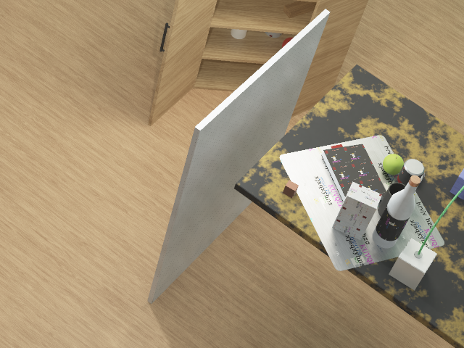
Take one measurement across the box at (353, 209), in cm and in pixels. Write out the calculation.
Actual size ≈ 9.7 cm
Edge pixels: (342, 204), (371, 218)
Size in pixels = sqrt((371 - 342)^2 + (218 - 204)^2) = 32 px
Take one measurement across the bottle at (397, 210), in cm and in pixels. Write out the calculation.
Actual size ≈ 7.4 cm
Edge pixels: (387, 205), (410, 217)
Size in pixels = sqrt((410 - 387)^2 + (217 - 205)^2) = 26 px
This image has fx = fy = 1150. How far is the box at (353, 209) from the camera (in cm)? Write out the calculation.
Depth = focal length * actual size / size in pixels = 1150 * 9.7 / 32 = 348.6 cm
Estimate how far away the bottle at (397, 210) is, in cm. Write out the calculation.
Depth = focal length * actual size / size in pixels = 1150 * 7.4 / 26 = 327.3 cm
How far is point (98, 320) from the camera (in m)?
4.201
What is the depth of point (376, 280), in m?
3.439
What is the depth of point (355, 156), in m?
3.683
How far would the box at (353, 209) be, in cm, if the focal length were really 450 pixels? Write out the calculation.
Depth = focal length * actual size / size in pixels = 450 * 9.7 / 32 = 136.4 cm
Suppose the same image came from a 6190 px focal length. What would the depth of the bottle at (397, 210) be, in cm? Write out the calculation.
Depth = focal length * actual size / size in pixels = 6190 * 7.4 / 26 = 1761.8 cm
